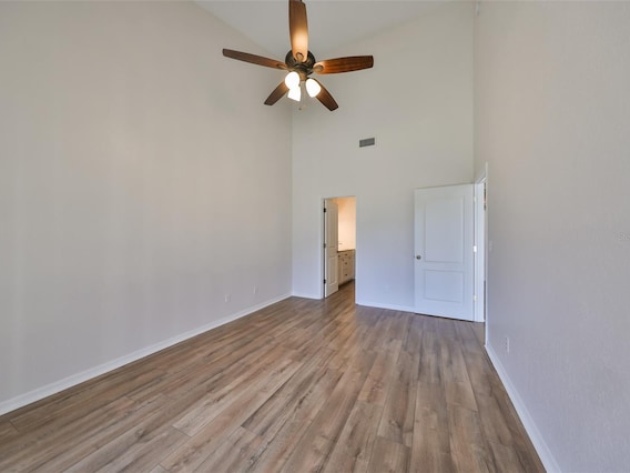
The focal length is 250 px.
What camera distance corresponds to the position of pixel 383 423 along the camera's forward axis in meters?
1.79

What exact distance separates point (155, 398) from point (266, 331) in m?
1.55

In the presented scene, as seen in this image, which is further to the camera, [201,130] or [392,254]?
[392,254]

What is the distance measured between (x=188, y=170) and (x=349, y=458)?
335 cm

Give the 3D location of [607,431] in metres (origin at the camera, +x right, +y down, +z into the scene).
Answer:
(1.14, 0.77, 1.03)

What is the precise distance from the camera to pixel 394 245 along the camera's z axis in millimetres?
4426

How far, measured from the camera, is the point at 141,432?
5.36ft

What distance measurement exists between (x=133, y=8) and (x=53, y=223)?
7.98 ft

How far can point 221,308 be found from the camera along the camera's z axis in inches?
142

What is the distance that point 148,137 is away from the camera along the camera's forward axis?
2709mm

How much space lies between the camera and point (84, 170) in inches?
86.3

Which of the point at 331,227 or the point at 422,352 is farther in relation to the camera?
the point at 331,227

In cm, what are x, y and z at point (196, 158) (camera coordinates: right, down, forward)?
(-162, -107, 325)

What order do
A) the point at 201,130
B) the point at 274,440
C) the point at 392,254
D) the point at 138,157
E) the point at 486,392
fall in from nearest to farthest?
the point at 274,440 → the point at 486,392 → the point at 138,157 → the point at 201,130 → the point at 392,254

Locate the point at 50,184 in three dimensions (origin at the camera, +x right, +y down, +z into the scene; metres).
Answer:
(-2.29, -0.45, 1.99)

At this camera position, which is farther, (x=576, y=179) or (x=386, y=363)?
(x=386, y=363)

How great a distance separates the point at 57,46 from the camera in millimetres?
2008

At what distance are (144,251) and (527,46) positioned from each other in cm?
382

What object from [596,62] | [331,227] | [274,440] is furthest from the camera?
[331,227]

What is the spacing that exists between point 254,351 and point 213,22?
4.54 meters

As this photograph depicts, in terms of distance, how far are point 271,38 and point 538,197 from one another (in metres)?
4.53

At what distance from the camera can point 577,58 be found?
122 centimetres

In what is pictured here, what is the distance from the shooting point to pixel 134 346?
2580 mm
